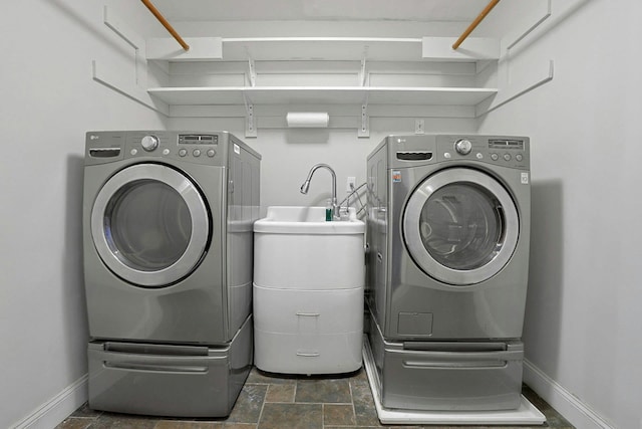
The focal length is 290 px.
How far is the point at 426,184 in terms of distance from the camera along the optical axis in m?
1.24

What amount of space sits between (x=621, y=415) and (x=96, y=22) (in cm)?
278

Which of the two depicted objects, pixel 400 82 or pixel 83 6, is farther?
pixel 400 82

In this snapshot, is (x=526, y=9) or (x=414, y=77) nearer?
(x=526, y=9)

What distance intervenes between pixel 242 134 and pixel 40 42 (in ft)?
3.69

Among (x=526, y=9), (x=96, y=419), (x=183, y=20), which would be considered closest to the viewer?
(x=96, y=419)

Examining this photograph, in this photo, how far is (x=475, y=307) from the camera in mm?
1253

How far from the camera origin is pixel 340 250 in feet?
4.83

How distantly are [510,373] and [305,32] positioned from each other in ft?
7.76

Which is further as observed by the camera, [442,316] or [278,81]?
[278,81]

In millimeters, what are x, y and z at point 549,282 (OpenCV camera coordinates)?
(1083, 324, 1362)

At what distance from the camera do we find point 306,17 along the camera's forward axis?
204 cm

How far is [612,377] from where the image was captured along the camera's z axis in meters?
1.06

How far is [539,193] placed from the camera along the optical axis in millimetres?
1432

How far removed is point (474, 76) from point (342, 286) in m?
1.86

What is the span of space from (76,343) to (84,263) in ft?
1.28

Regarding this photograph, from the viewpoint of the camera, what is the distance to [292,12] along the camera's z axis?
1990 mm

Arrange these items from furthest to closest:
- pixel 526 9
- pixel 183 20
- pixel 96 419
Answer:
1. pixel 183 20
2. pixel 526 9
3. pixel 96 419

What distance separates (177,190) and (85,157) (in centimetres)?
42

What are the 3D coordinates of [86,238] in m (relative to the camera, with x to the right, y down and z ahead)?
(-0.99, 0.10, 1.21)

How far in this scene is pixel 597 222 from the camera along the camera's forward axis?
1138 mm

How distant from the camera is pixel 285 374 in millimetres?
1550

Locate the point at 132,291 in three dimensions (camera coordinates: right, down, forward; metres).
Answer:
(-0.80, 0.33, 1.22)
